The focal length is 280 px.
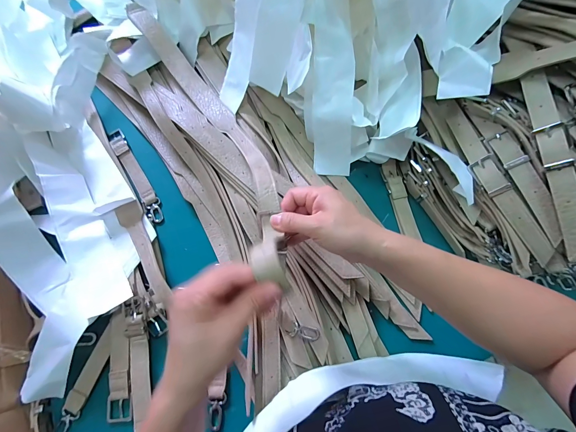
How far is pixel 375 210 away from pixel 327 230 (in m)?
0.23

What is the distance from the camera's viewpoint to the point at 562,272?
0.37 metres

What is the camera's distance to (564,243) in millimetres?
353

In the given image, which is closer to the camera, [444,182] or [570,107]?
[570,107]

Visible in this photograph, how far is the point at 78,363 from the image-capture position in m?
0.39

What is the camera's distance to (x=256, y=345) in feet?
1.21

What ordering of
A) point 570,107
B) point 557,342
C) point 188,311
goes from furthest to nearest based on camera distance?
point 570,107 → point 557,342 → point 188,311

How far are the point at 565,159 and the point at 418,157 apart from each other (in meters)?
0.17

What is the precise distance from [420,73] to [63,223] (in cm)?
57.4

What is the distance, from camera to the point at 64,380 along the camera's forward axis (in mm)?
369

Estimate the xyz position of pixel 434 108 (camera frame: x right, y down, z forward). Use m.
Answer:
(0.233, -0.171, 0.449)

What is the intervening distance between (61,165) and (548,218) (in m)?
0.72

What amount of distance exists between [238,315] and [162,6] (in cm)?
61.5

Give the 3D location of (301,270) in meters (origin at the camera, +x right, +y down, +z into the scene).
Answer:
(0.019, 0.076, 0.392)

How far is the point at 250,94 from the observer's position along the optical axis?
503mm

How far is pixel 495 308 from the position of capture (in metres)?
0.26

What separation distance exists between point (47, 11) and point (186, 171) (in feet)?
1.65

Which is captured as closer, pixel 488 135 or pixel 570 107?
pixel 570 107

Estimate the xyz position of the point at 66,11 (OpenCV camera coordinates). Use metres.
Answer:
(-0.493, -0.456, 0.627)

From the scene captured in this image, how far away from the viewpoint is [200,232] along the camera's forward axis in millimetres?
457

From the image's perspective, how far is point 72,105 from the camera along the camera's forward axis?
52.5 cm

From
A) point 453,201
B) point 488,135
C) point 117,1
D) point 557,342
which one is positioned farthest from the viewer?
point 117,1

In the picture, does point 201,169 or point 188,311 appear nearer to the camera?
point 188,311
